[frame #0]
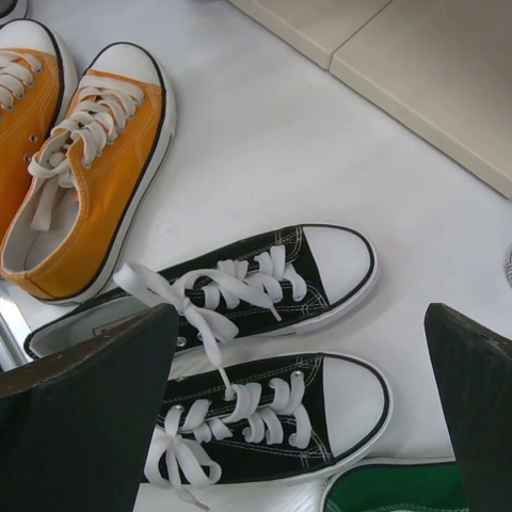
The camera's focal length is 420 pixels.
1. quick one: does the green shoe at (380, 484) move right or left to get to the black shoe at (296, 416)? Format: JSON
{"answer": "left"}
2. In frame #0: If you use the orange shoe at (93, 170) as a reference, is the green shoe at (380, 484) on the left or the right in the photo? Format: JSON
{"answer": "right"}
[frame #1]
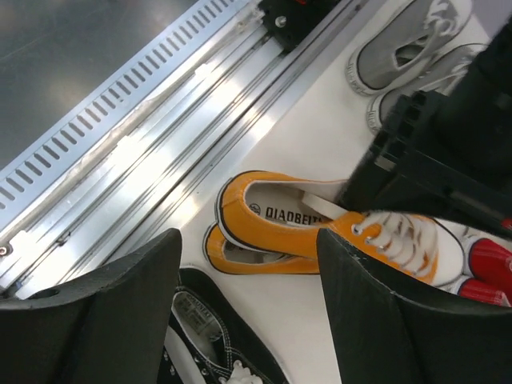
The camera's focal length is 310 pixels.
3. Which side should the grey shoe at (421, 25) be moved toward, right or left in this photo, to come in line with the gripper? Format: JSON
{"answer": "left"}
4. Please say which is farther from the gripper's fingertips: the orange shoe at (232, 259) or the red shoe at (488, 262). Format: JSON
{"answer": "red shoe"}
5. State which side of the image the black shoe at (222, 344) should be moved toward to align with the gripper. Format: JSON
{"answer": "right"}
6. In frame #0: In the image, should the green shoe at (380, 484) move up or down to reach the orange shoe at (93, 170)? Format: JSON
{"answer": "up"}
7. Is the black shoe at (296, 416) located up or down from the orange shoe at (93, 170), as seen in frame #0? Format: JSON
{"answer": "down"}
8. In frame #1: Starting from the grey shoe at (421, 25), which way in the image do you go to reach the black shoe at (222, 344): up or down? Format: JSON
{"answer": "down"}
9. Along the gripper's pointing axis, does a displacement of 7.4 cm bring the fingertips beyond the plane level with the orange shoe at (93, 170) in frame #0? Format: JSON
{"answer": false}
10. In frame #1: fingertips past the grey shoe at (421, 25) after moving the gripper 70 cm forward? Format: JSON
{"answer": true}
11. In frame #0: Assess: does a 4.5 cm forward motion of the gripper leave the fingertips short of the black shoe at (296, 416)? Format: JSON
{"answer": false}
